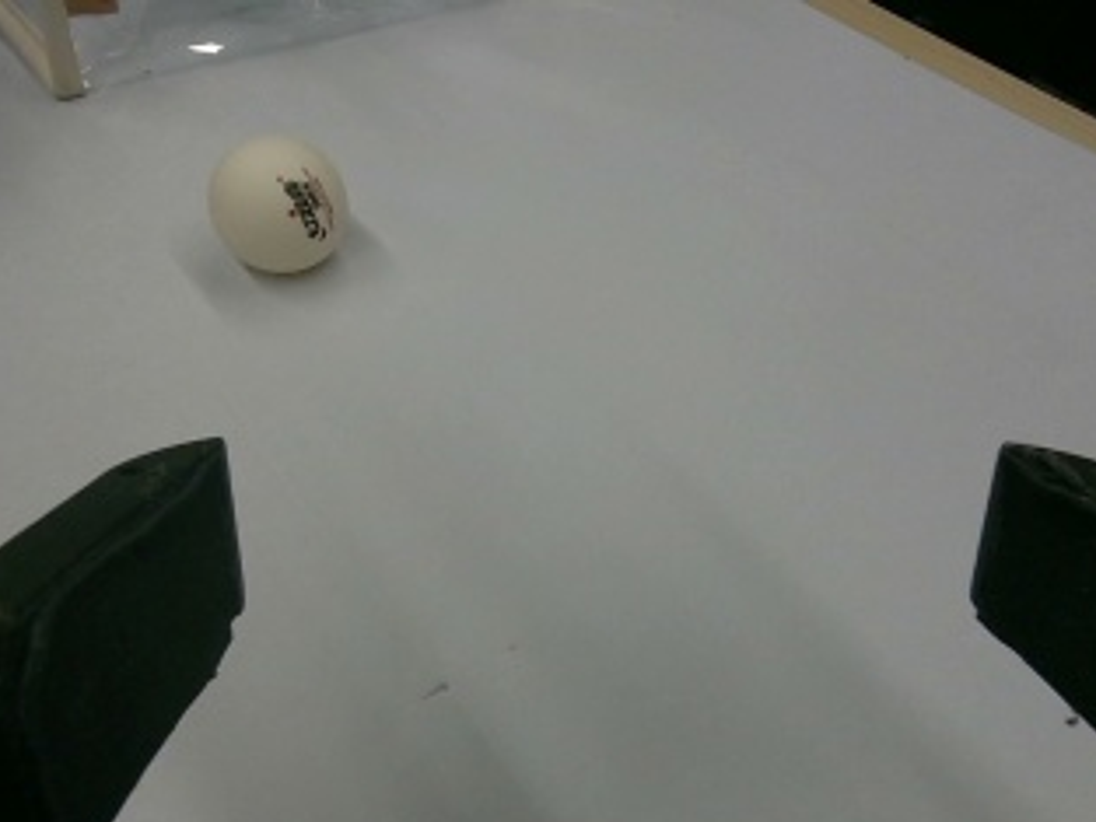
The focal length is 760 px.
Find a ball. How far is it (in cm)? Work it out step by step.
Pixel: (278, 204)
Edges: (280, 138), (280, 274)
Apparent size = 274 - 138 = 136 px
Physical size ≈ 3.8 cm
Depth = focal length * physical size / apparent size = 760 * 3.8 / 136 = 21.2 cm
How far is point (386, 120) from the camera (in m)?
0.296
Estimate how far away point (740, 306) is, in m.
0.252
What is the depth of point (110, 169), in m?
0.258
